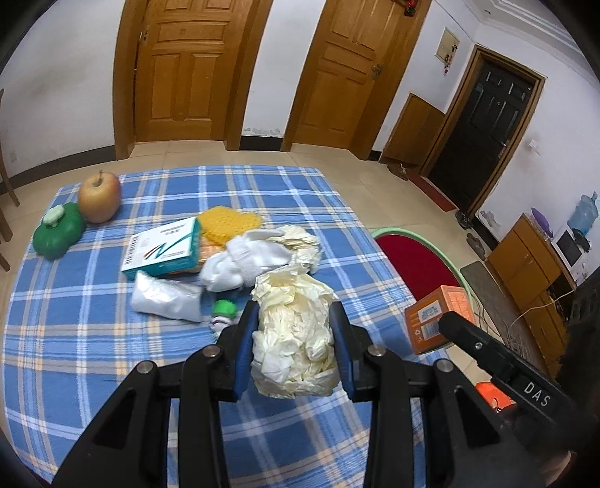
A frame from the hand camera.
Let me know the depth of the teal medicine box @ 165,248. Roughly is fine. 19 cm
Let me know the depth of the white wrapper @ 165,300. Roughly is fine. 17 cm
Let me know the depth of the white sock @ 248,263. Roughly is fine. 19 cm
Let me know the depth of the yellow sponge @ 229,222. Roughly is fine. 25 cm
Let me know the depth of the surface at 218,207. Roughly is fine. 28 cm
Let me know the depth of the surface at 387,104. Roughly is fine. 176 cm
